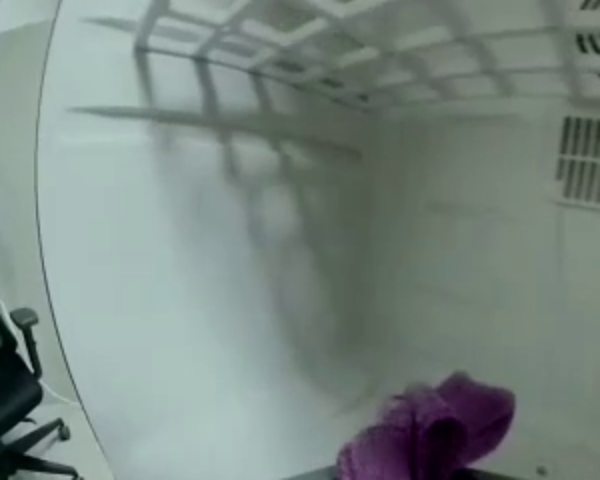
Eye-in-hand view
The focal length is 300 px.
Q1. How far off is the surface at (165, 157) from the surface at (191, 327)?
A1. Just about 8.6 cm.

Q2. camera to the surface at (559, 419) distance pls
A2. Close to 11.2 cm.

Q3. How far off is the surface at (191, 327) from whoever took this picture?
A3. I'd say 16.7 cm.

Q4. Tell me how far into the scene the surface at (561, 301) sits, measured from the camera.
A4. Looks like 12.2 cm.

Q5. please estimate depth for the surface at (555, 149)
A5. Estimated at 13.0 cm.

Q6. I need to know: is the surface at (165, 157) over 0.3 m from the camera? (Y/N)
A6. N.

